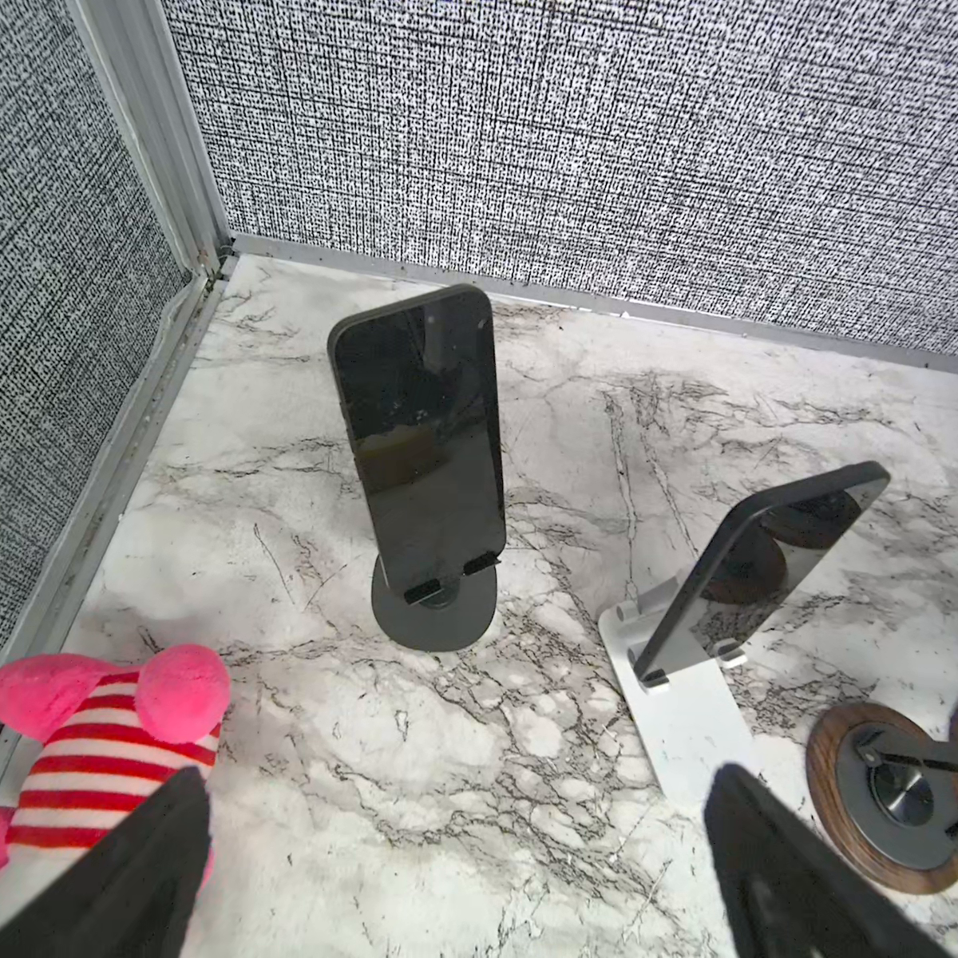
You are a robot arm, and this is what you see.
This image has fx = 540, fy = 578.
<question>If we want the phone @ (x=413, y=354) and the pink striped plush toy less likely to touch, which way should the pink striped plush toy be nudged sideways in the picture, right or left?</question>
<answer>left</answer>
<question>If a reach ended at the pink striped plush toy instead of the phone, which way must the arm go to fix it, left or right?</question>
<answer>right</answer>
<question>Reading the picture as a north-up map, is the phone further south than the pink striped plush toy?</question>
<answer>no</answer>
